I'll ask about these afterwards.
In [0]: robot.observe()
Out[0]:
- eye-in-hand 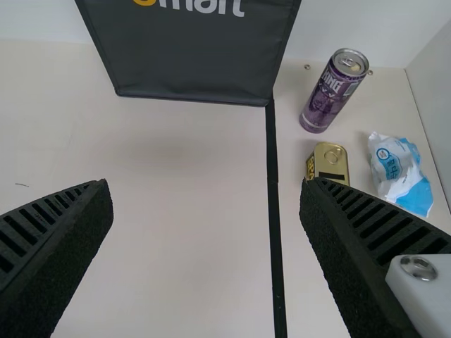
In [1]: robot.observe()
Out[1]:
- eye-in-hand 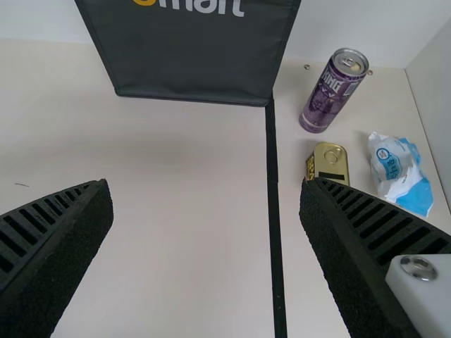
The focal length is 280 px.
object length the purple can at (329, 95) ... 159mm
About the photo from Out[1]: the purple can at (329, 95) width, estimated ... 56mm
